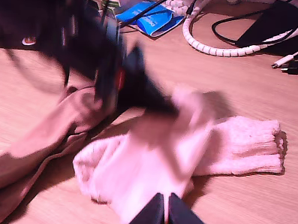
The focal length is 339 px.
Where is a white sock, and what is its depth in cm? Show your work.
Pixel: (141, 168)
Opposite edges: (77, 182), (256, 120)
Size in the image = sqrt((256 - 77)^2 + (182 - 120)^2) = 189 px
True size: about 22.0 cm
Depth = focal length * true size / size in the image = 339 * 22.0 / 189 = 39.5 cm
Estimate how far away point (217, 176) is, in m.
0.377
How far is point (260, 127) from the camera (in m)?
0.388
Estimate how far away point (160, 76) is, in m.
0.536
